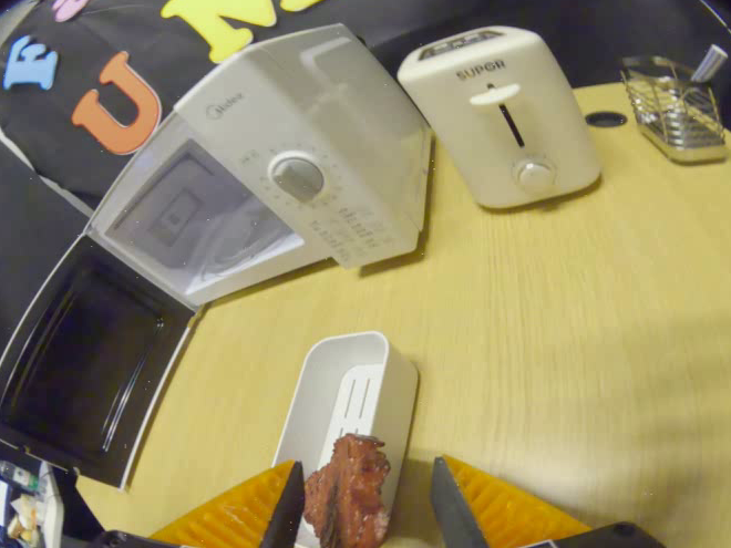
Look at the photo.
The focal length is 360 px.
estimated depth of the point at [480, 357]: 21.9 cm
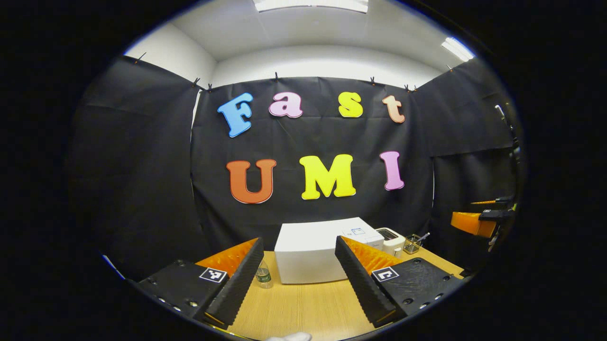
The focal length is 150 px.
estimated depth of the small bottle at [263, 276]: 40.1 cm
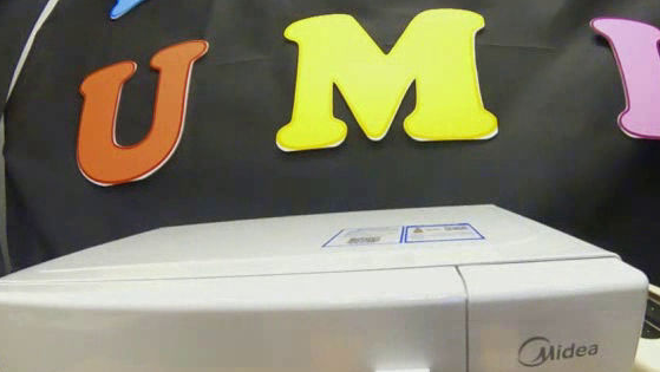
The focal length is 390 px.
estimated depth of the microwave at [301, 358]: 11.2 cm
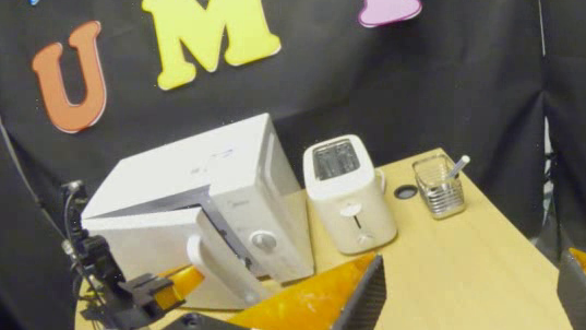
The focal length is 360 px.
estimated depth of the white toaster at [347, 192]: 56.6 cm
